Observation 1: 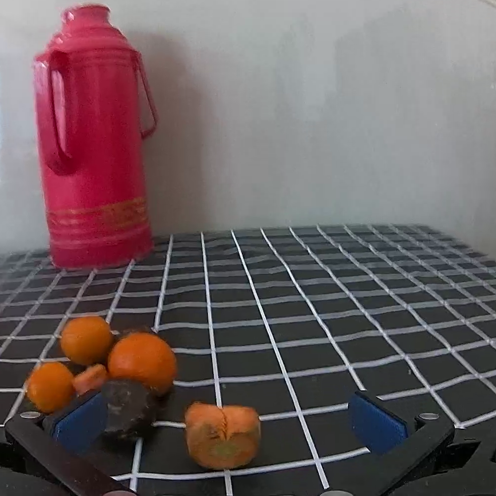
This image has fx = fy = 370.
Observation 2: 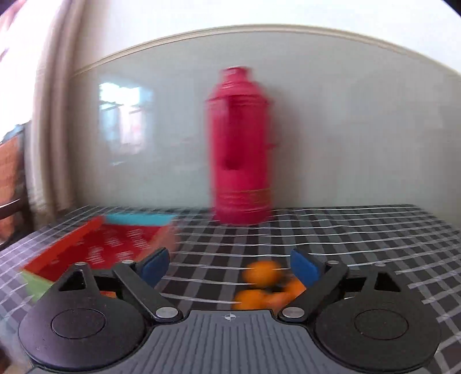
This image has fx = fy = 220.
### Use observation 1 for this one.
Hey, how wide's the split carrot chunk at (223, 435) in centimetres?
3.4 cm

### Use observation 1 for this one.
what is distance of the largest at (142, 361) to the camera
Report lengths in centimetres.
20.5 cm

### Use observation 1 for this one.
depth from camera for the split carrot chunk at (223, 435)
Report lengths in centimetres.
15.7 cm

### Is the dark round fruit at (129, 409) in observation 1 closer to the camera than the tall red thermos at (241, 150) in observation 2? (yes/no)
Yes

